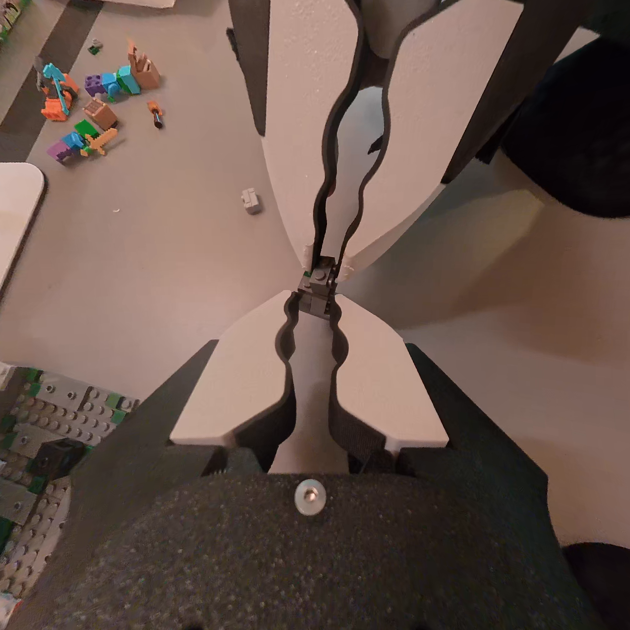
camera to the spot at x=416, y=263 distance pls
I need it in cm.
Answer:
18 centimeters.
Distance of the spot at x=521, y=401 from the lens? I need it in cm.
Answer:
Approximately 15 centimeters.
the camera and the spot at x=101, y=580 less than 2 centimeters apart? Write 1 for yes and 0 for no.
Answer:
0
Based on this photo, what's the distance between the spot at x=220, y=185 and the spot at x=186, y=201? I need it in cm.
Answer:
3 centimeters
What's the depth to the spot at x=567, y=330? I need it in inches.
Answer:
Somewhere near 6 inches.
